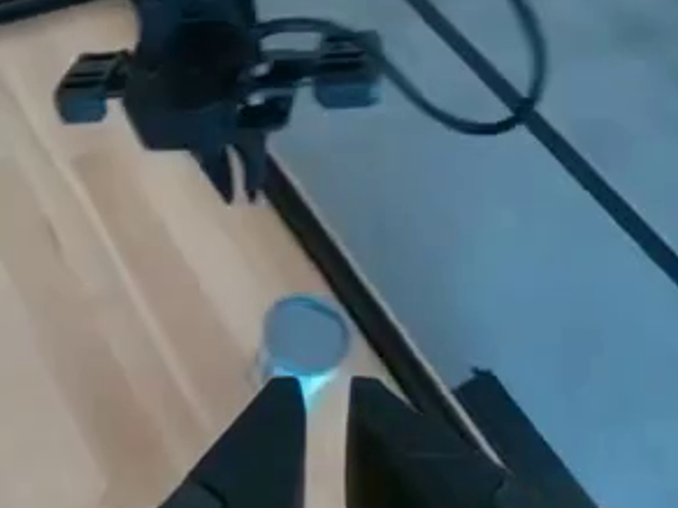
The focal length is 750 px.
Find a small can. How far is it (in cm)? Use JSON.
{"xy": [307, 328], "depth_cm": 54.6}
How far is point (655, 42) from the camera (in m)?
2.308
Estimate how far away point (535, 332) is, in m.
1.705
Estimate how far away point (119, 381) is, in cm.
59.1
